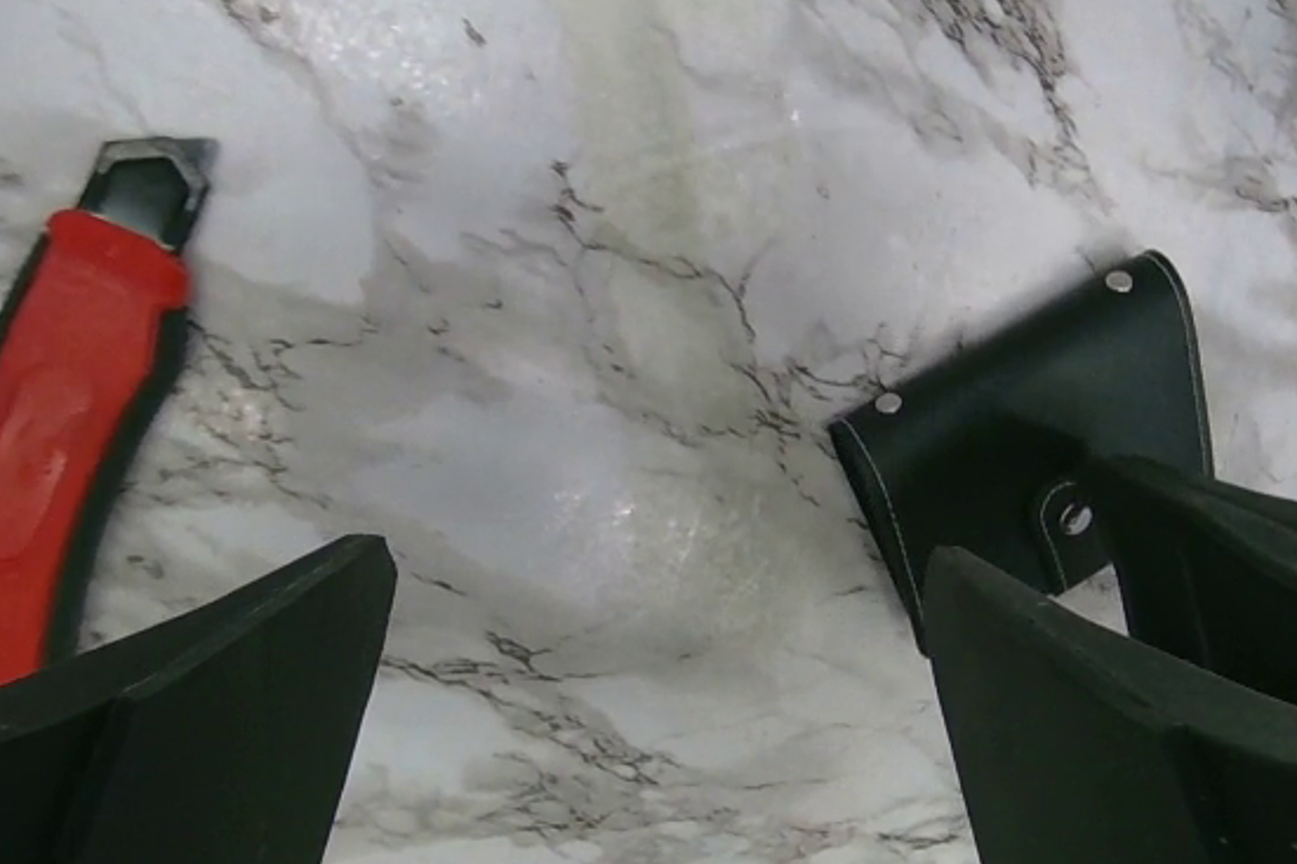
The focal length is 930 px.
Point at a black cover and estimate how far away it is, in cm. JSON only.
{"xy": [970, 467], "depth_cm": 24.4}
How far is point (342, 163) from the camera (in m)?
0.199
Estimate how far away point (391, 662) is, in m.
0.236
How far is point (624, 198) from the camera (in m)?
0.218
